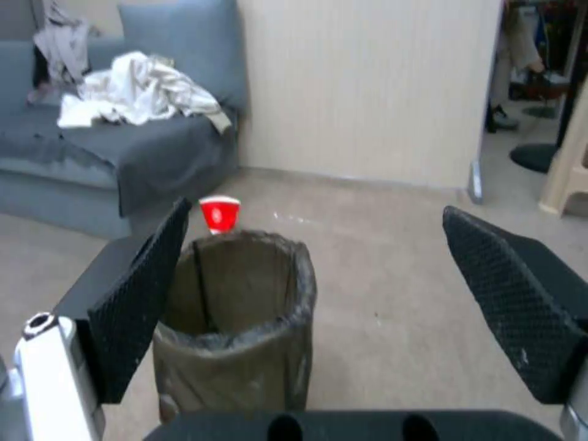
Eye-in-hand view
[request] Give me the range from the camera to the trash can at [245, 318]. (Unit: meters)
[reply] 0.6
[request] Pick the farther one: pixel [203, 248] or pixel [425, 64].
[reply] pixel [425, 64]
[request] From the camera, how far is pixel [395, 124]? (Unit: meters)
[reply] 1.4
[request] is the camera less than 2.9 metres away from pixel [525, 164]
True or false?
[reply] True
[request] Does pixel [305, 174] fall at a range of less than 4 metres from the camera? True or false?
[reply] True
